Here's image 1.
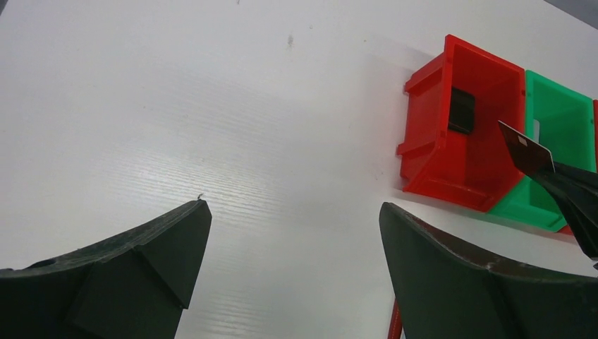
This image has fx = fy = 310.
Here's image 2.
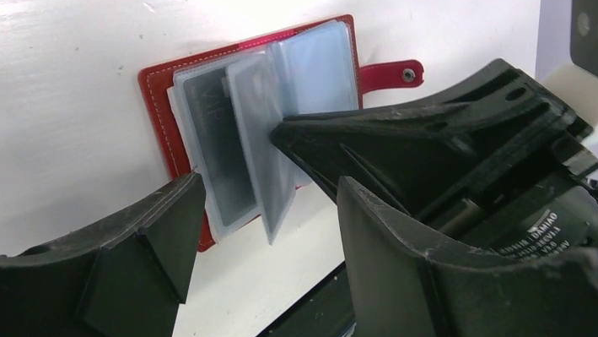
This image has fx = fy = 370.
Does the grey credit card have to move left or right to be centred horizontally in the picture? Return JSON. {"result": "right"}
